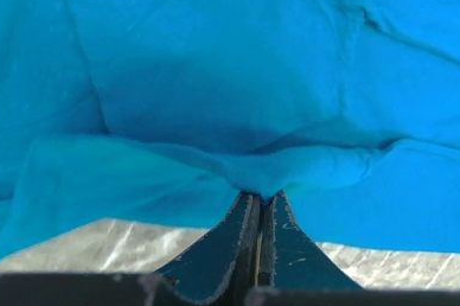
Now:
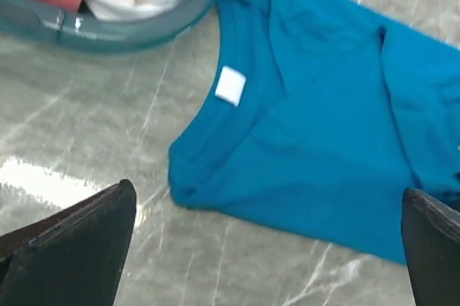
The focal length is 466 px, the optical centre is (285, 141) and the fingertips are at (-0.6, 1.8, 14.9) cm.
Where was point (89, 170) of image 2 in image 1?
out of view
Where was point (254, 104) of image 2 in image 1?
out of view
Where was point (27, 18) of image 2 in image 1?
out of view
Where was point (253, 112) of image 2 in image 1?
[0, 37]
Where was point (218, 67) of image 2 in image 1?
out of view
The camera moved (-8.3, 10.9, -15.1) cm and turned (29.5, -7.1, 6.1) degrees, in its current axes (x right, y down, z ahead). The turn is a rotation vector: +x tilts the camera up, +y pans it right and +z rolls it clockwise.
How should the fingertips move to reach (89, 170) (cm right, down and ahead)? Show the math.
Match in image 1: out of view, so can't triangulate
Depth by eye ≈ 33.1 cm
Right of the camera = (x - centre x) * depth / focal length = (89 - 285) * 33.1 / 466 = -13.9 cm
Down from the camera = (y - centre y) * depth / focal length = (170 - 141) * 33.1 / 466 = 2.1 cm
From the fingertips = (right, down, depth) - fingertips = (-13.9, 2.1, 33.1) - (-0.6, 1.8, 14.9) = (-13.3, 0.3, 18.2) cm
Between the fingers? no
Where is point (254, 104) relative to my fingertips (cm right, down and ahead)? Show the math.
Match in image 1: out of view, so can't triangulate
Depth by eye ≈ 38.8 cm
Right of the camera = (x - centre x) * depth / focal length = (254 - 285) * 38.8 / 466 = -2.6 cm
Down from the camera = (y - centre y) * depth / focal length = (104 - 141) * 38.8 / 466 = -3.1 cm
From the fingertips = (right, down, depth) - fingertips = (-2.6, -3.1, 38.8) - (-0.6, 1.8, 14.9) = (-2.0, -4.9, 23.9) cm
Between the fingers? no
